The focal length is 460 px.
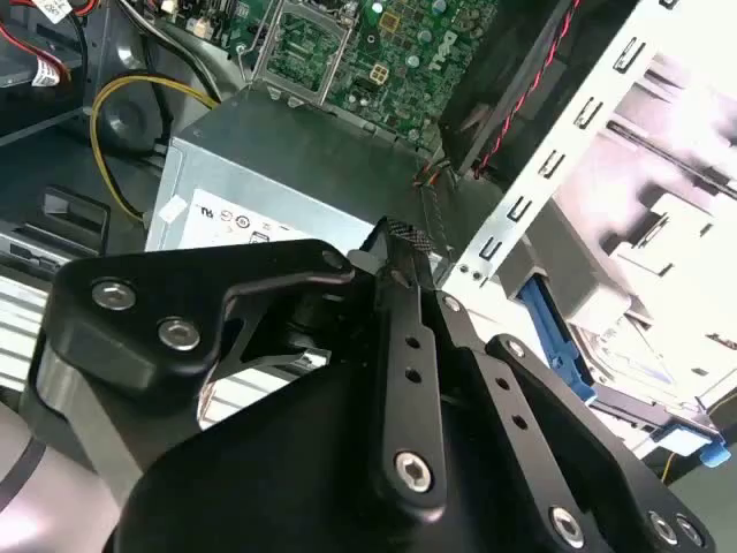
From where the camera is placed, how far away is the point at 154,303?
0.076 meters

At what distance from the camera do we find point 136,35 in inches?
12.22

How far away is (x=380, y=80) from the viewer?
1.008ft

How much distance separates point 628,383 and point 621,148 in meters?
0.175

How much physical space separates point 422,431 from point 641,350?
32.7 cm

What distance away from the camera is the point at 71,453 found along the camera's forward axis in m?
0.079

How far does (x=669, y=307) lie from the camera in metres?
0.426

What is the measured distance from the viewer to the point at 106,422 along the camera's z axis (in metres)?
0.065

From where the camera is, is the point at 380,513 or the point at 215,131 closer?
the point at 380,513

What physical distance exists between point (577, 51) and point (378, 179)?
0.123m

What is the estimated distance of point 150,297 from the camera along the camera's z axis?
0.076 meters

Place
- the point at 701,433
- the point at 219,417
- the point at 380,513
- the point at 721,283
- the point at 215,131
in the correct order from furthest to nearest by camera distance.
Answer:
the point at 219,417 > the point at 721,283 > the point at 701,433 > the point at 215,131 > the point at 380,513

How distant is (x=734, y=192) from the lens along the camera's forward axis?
332mm

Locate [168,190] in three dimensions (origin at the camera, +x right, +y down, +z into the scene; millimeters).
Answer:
(-92, -39, 211)

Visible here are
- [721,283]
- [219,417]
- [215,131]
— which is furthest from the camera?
[219,417]

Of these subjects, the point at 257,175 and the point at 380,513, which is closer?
the point at 380,513

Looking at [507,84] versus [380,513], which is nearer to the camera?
[380,513]

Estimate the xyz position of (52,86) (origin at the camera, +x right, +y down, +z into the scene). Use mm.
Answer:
(-194, -116, 279)

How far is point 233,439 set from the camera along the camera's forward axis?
0.065 meters

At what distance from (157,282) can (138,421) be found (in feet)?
0.080

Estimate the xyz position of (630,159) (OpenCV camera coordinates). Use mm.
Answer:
(201, -88, 345)

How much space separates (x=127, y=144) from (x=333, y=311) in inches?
12.63

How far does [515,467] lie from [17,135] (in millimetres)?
334
